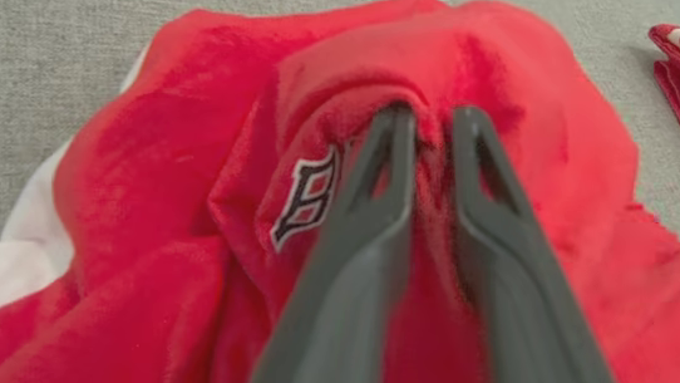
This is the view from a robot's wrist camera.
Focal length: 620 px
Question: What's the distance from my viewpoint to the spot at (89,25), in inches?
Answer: 7.3 inches.

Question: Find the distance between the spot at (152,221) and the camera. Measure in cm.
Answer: 14.8 centimeters.

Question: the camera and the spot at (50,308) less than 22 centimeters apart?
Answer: Yes.

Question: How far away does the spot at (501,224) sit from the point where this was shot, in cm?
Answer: 7.9 centimeters.

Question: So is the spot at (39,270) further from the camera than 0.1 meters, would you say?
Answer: Yes.

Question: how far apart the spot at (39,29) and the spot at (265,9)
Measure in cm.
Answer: 7.3 centimeters.

